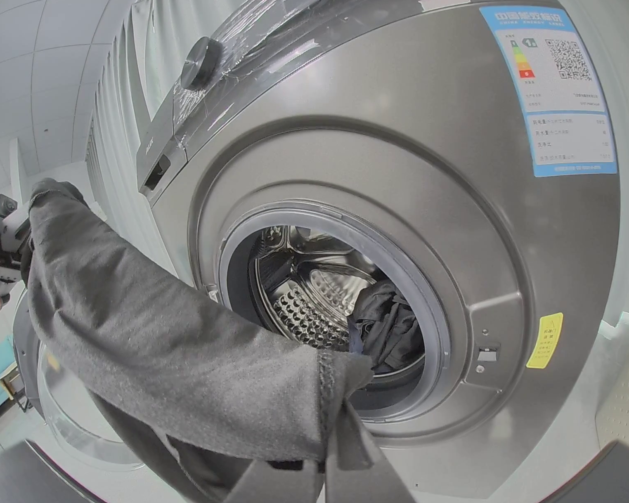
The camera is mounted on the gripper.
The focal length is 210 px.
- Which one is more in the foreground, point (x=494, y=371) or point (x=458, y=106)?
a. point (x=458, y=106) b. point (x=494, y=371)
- a.
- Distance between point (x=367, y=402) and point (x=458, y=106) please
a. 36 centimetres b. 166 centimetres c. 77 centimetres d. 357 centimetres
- a.
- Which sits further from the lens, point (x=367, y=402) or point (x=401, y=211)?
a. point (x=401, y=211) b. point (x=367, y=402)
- b.
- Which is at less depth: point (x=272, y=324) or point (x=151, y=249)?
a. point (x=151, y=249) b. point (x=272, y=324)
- b.
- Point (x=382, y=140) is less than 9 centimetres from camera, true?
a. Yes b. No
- b.
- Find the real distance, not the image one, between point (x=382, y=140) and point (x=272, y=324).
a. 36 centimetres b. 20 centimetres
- a.
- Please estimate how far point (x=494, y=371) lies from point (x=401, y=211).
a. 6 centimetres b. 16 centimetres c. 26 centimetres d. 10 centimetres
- b.
